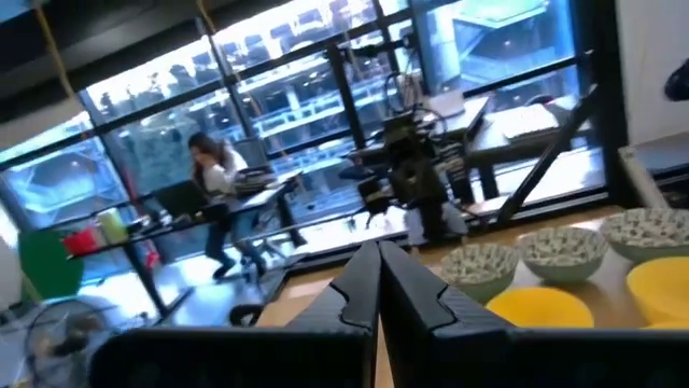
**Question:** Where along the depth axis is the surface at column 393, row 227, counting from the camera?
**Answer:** roughly 87 cm

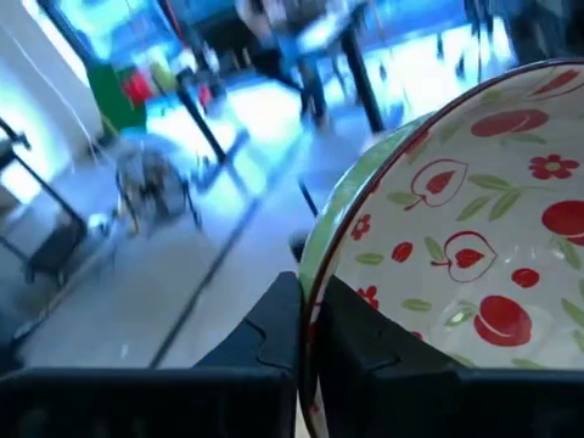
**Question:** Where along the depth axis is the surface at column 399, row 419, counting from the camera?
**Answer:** roughly 5 cm

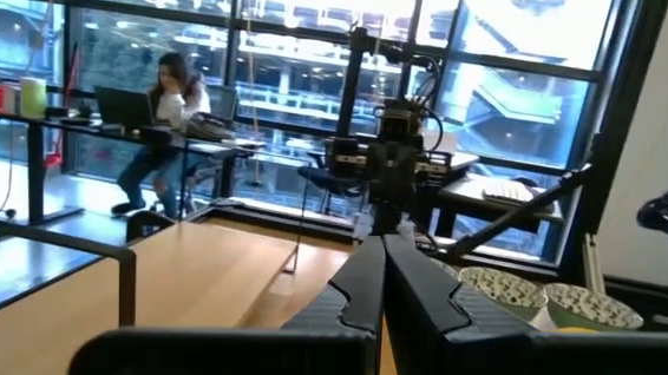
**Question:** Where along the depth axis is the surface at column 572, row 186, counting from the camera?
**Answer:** roughly 69 cm

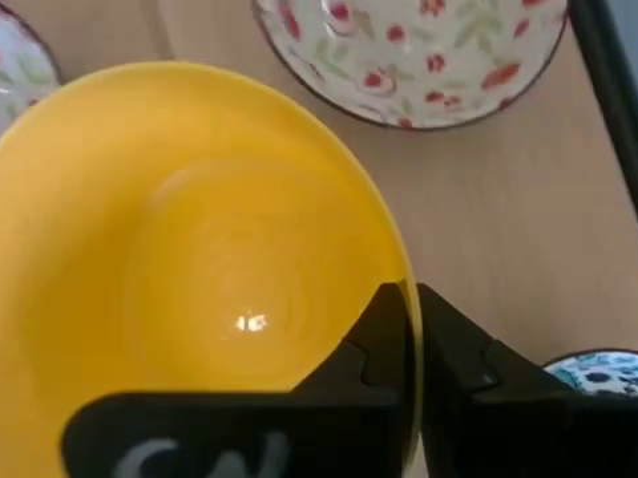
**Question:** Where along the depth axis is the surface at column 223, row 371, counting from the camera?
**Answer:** roughly 14 cm

